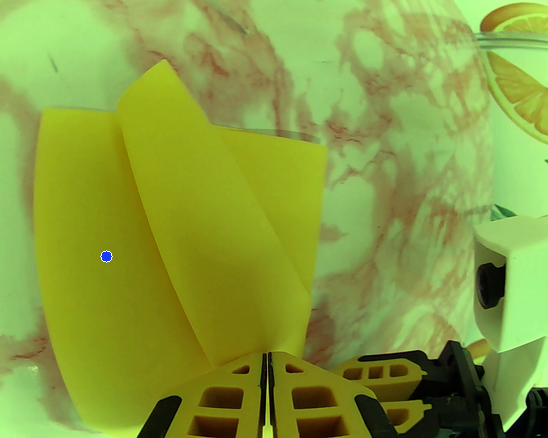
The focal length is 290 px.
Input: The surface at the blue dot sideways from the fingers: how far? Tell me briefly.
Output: Looks like 1.5 inches left.
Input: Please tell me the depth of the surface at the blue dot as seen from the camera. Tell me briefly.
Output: Around 2.7 inches.
